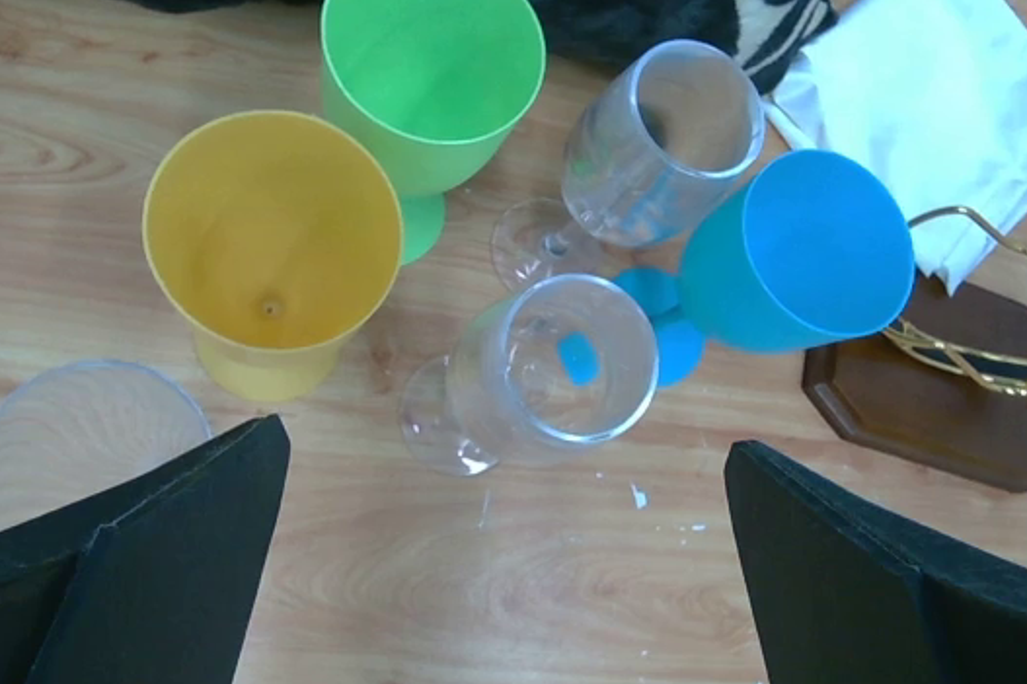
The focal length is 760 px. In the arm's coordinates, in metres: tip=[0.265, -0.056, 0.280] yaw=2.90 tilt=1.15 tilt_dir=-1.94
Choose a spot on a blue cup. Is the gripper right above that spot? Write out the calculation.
Blue cup: pixel (807, 250)
Going straight down, the gripper lands at: (360, 510)
Gap right in the picture ≈ 0.184 m
Gap up in the picture ≈ 0.121 m
Picture right, in the arm's axes = (cos(yaw), sin(yaw)) = (cos(2.90), sin(2.90)) = (-0.971, 0.239)
Picture up, in the arm's axes = (-sin(yaw), cos(yaw)) = (-0.239, -0.971)
Move = gap right × picture right + gap up × picture up = 0.184 × (-0.971, 0.239) + 0.121 × (-0.239, -0.971) = (-0.208, -0.074) m
Goal = tip + move = (0.265, -0.056) + (-0.208, -0.074) = (0.057, -0.130) m
Distance to move = √((-0.208)² + (-0.074)²) = 0.221 m
Lined up (within 0.02 m)? 0.221 ≥ 0.02, so no
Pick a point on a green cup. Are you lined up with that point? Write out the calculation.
Green cup: pixel (431, 43)
Going straight down, the gripper lands at: (360, 510)
Gap right in the picture ≈ 0.003 m
Gap up in the picture ≈ 0.195 m
Picture right, in the arm's axes = (cos(yaw), sin(yaw)) = (cos(2.90), sin(2.90)) = (-0.971, 0.239)
Picture up, in the arm's axes = (-sin(yaw), cos(yaw)) = (-0.239, -0.971)
Move = gap right × picture right + gap up × picture up = 0.003 × (-0.971, 0.239) + 0.195 × (-0.239, -0.971) = (-0.050, -0.189) m
Goal = tip + move = (0.265, -0.056) + (-0.050, -0.189) = (0.215, -0.245) m
Distance to move = √((-0.050)² + (-0.189)²) = 0.196 m
Lined up (within 0.02 m)? 0.196 ≥ 0.02, so no
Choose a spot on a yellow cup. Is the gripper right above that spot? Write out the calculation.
Yellow cup: pixel (271, 240)
Going straight down, the gripper lands at: (360, 510)
Gap right in the picture ≈ -0.055 m
Gap up in the picture ≈ 0.108 m
Picture right, in the arm's axes = (cos(yaw), sin(yaw)) = (cos(2.90), sin(2.90)) = (-0.971, 0.239)
Picture up, in the arm's axes = (-sin(yaw), cos(yaw)) = (-0.239, -0.971)
Move = gap right × picture right + gap up × picture up = -0.055 × (-0.971, 0.239) + 0.108 × (-0.239, -0.971) = (0.028, -0.118) m
Goal = tip + move = (0.265, -0.056) + (0.028, -0.118) = (0.293, -0.174) m
Distance to move = √(0.028² + (-0.118)²) = 0.121 m
Lined up (within 0.02 m)? 0.121 ≥ 0.02, so no
